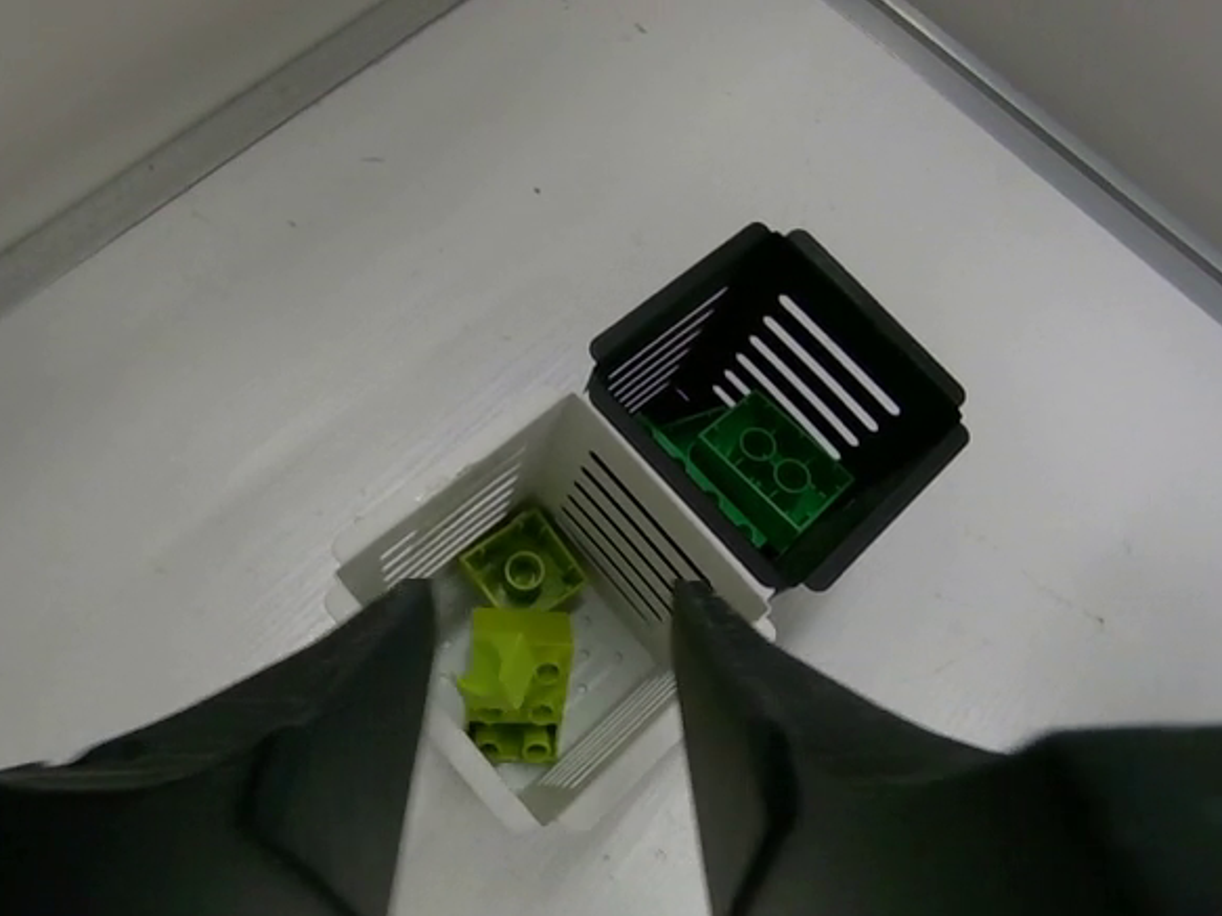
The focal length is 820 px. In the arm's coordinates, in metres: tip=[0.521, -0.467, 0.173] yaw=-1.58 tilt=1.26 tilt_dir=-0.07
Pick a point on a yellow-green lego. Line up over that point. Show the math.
Yellow-green lego: pixel (516, 682)
Where the gripper would land: (500, 687)
Offset right in the picture ≈ 0.005 m
Offset up in the picture ≈ 0.001 m
Picture right, in the arm's axes = (cos(yaw), sin(yaw)) = (cos(-1.58), sin(-1.58)) = (-0.009, -1.000)
Picture up, in the arm's axes = (-sin(yaw), cos(yaw)) = (1.000, -0.009)
Move = offset right * picture right + offset up * picture up = 0.005 * (-0.009, -1.000) + 0.001 * (1.000, -0.009) = (0.001, -0.005) m
New position = tip + move = (0.521, -0.467) + (0.001, -0.005) = (0.522, -0.472) m
Distance to move = sqrt(0.001^2 + (-0.005)^2) = 0.005 m
Lined up before the move (within 0.02 m)? 0.005 < 0.02, so yes
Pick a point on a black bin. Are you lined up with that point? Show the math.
Black bin: pixel (768, 317)
Where the gripper would land: (500, 687)
Offset right in the picture ≈ 0.078 m
Offset up in the picture ≈ 0.110 m
Picture right, in the arm's axes = (cos(yaw), sin(yaw)) = (cos(-1.58), sin(-1.58)) = (-0.009, -1.000)
Picture up, in the arm's axes = (-sin(yaw), cos(yaw)) = (1.000, -0.009)
Move = offset right * picture right + offset up * picture up = 0.078 * (-0.009, -1.000) + 0.110 * (1.000, -0.009) = (0.109, -0.079) m
New position = tip + move = (0.521, -0.467) + (0.109, -0.079) = (0.630, -0.546) m
Distance to move = sqrt(0.109^2 + (-0.079)^2) = 0.135 m
Lined up (within 0.02 m)? 0.135 >= 0.02, so no
